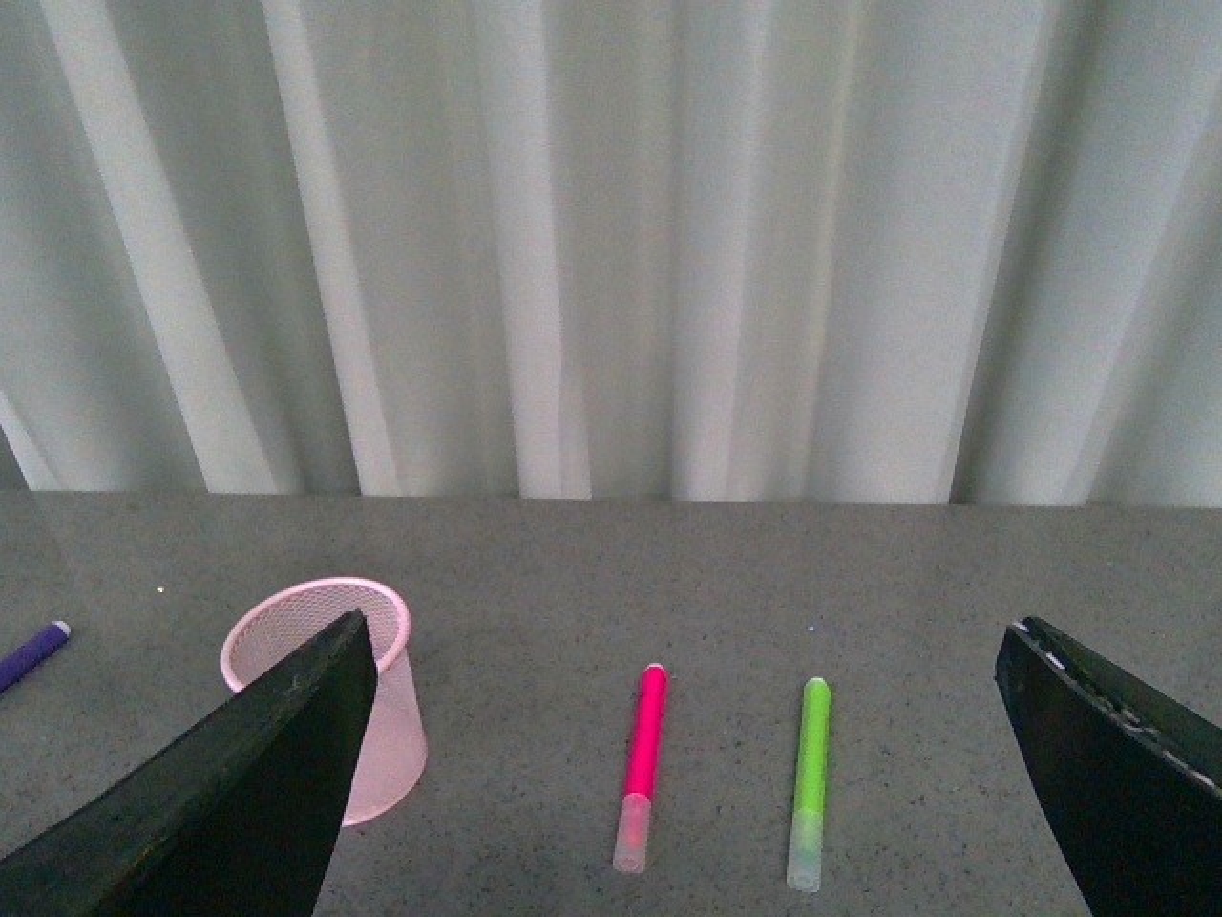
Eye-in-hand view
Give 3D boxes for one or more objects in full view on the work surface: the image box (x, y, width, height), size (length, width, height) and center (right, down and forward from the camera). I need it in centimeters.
1. pink marker: [613, 663, 55, 210]; [11.8, 1.5, 1.6]; [1.8, 16.5, 41.1] cm

